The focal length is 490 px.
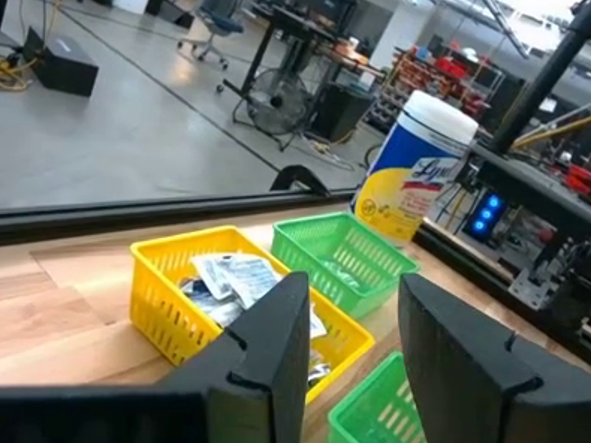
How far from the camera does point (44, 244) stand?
41.0 centimetres

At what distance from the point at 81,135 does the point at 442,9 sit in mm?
3573

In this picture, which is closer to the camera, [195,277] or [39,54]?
[195,277]

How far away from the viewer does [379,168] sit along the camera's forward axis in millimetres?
720

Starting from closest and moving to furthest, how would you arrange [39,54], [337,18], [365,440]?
[365,440]
[39,54]
[337,18]

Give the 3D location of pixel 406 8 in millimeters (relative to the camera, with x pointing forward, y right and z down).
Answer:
(4654, 1090, -2097)

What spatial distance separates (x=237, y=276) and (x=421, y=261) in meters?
0.502

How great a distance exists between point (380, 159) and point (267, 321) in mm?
662

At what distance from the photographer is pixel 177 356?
13.48 inches

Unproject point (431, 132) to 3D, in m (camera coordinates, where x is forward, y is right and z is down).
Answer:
(0.663, 0.189, -0.124)

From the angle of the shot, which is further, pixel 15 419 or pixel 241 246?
pixel 241 246

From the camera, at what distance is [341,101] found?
13.383 ft

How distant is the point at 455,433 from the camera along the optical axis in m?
0.075

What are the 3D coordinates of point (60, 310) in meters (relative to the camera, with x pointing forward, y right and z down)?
(0.354, -0.168, 0.064)

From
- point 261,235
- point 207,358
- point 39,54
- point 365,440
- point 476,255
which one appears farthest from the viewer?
point 39,54

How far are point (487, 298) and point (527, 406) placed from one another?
780 millimetres

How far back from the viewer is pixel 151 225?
509 mm

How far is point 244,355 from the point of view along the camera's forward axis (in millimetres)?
68

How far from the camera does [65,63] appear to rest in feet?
9.469

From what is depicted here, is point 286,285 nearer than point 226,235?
Yes

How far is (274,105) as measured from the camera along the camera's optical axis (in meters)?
3.883

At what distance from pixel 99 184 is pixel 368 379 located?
2106 millimetres

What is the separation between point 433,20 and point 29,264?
488.8 centimetres
